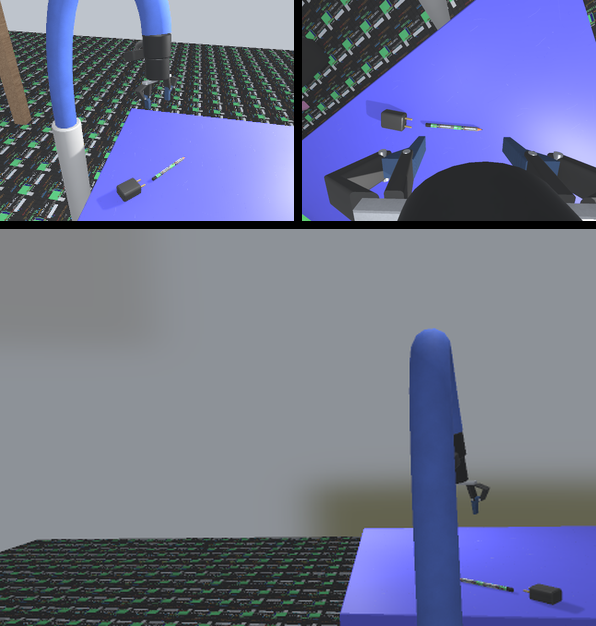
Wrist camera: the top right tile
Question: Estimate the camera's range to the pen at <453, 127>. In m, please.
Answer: approx. 0.278 m

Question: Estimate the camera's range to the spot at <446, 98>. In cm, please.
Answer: approx. 26.6 cm

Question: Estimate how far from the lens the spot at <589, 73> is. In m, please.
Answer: approx. 0.229 m

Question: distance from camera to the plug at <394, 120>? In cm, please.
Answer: approx. 26.5 cm

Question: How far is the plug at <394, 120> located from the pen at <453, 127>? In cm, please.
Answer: approx. 12.2 cm

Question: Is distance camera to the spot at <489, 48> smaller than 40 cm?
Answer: yes

